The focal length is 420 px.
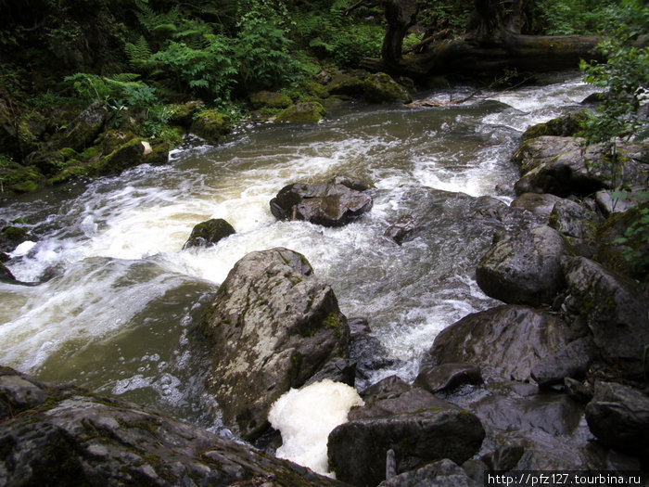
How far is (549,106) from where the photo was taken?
464 inches

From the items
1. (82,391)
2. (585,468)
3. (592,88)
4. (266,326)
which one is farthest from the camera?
(592,88)

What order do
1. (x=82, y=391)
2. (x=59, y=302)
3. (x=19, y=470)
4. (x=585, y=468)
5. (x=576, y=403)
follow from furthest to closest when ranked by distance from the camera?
(x=59, y=302), (x=576, y=403), (x=585, y=468), (x=82, y=391), (x=19, y=470)

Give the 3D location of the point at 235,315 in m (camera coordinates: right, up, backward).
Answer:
(-0.93, -0.76, -4.35)

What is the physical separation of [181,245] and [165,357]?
2976 millimetres

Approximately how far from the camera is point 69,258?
6711mm

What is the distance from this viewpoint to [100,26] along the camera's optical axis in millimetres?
13898

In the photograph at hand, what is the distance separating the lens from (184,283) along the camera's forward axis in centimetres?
559

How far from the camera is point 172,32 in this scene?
1524 centimetres

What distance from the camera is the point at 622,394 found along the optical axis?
2.66m

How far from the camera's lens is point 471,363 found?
384 centimetres

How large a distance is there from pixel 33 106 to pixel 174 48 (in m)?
4.55

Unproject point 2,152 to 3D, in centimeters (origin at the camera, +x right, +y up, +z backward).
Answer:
(-768, 217, -991)

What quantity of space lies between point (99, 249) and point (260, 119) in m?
7.86

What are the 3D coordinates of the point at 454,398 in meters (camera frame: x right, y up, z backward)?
(1.07, -1.28, -3.42)

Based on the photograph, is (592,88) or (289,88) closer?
(592,88)

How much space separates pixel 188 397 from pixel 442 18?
19688 millimetres

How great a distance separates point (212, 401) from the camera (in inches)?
148

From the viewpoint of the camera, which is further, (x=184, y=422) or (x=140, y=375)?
(x=140, y=375)

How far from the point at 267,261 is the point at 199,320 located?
1.02 m

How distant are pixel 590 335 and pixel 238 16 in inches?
700

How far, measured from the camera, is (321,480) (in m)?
2.18

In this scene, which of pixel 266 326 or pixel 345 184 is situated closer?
pixel 266 326
